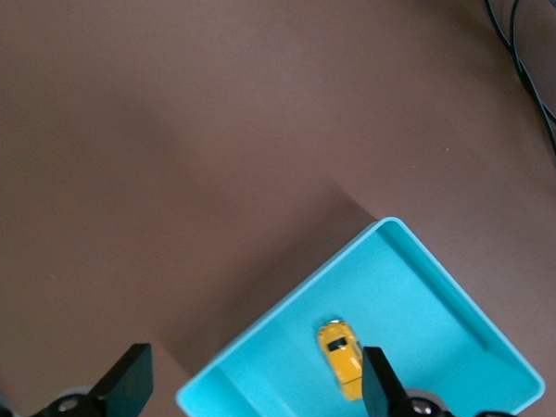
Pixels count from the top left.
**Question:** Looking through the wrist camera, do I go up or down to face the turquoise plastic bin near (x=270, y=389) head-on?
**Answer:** Down.

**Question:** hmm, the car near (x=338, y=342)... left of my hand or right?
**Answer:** Right.

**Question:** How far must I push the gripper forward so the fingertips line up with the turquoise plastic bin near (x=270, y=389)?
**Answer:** 311 mm.

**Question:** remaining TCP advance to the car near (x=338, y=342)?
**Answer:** 275 mm.

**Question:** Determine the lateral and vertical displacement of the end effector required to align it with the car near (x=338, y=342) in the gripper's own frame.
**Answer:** Right: 82 mm and down: 123 mm.

